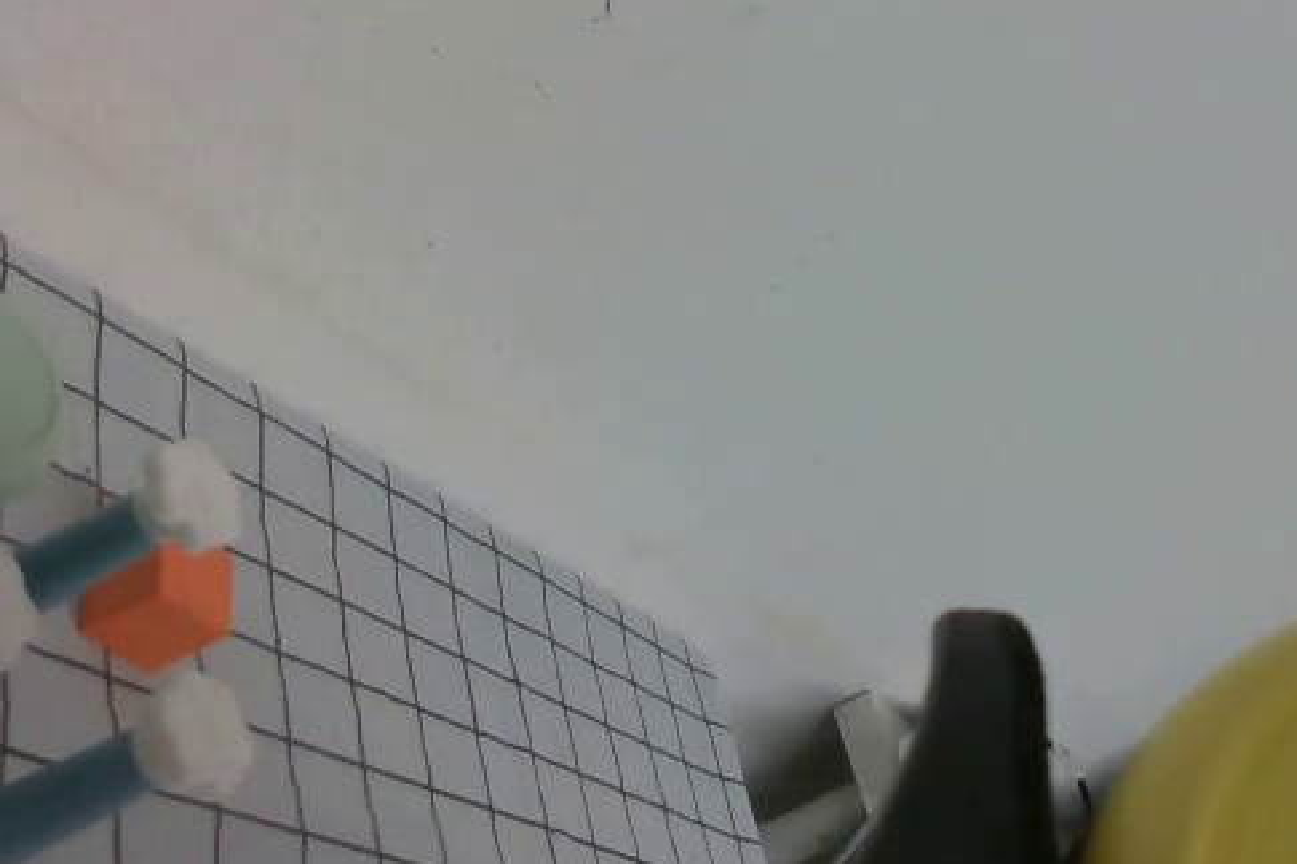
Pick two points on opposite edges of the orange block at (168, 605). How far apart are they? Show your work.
Physical size ≈ 6.0 cm
Edge pixels: (97, 644), (233, 570)
Size in pixels = √((233 - 97)² + (644 - 570)²) = 155 px
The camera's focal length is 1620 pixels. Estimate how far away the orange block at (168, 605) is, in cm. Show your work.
Depth = focal length · physical size / size in pixels = 1620 · 6.0 / 155 = 62.7 cm
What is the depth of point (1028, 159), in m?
0.816
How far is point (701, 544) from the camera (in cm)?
102.5
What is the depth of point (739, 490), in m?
0.984
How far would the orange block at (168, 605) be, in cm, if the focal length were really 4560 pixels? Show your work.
Depth = focal length · physical size / size in pixels = 4560 · 6.0 / 155 = 176.5 cm
